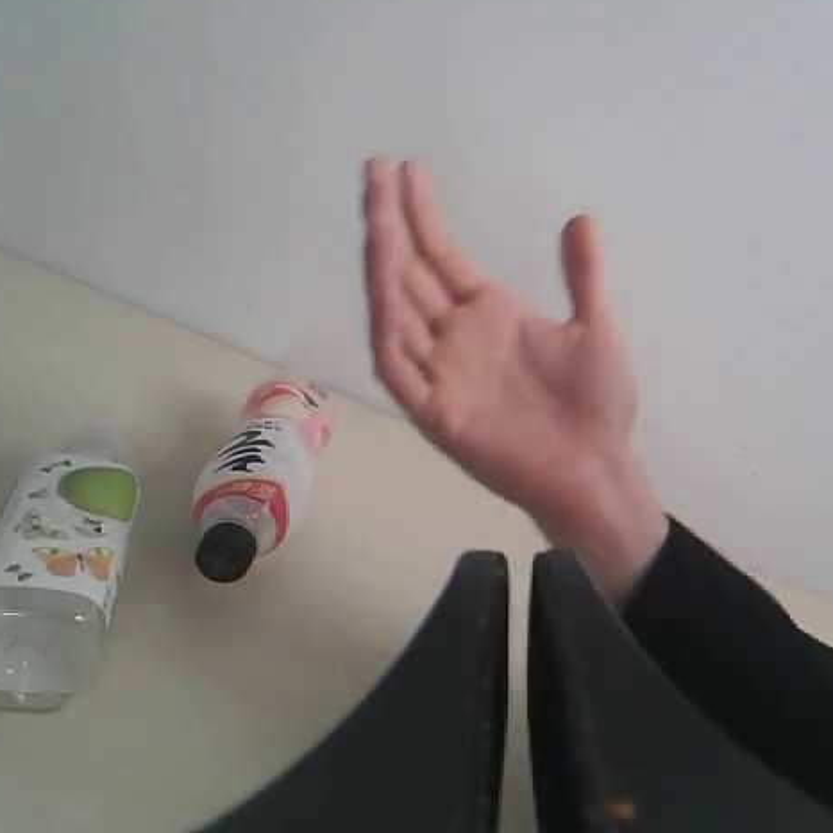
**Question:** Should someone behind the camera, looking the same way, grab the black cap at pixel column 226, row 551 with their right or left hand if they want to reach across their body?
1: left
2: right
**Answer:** 2

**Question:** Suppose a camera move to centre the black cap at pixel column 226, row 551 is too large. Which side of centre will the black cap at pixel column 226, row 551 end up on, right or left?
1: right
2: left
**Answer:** 1

